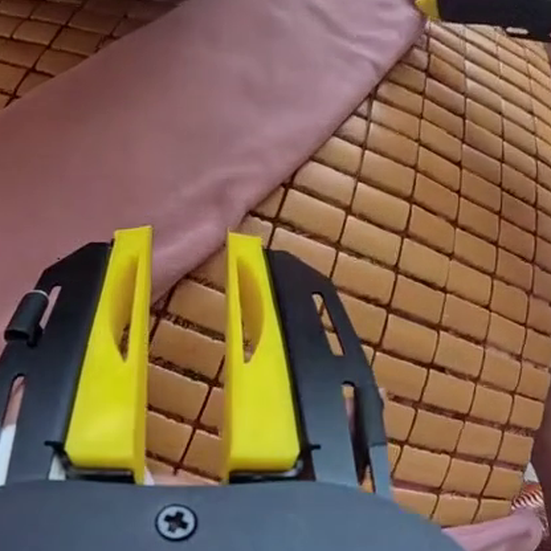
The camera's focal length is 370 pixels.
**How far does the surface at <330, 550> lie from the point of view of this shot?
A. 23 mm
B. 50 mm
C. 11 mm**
B.

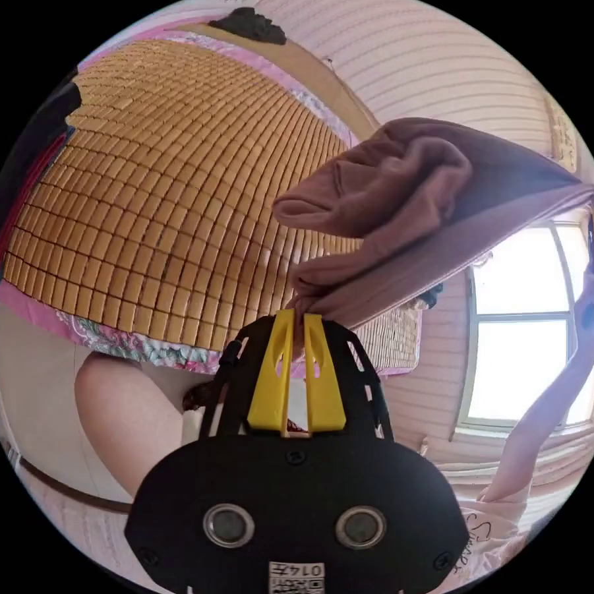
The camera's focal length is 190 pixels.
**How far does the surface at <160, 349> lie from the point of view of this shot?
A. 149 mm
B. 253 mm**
B.

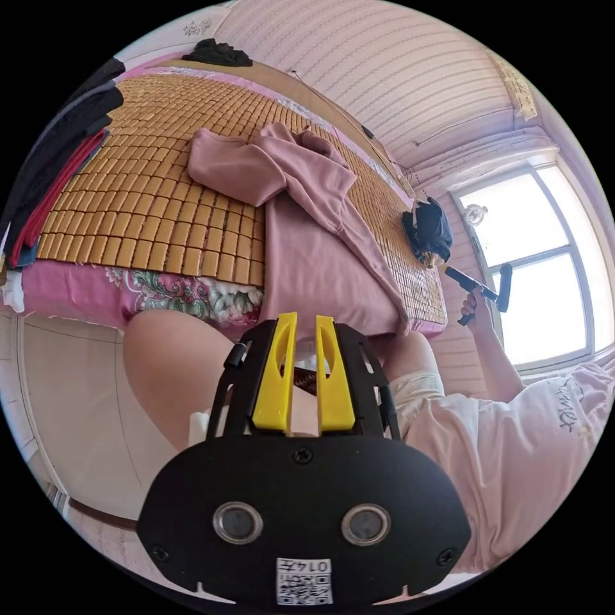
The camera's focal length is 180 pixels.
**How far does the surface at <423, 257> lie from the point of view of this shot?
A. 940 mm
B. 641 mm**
A.

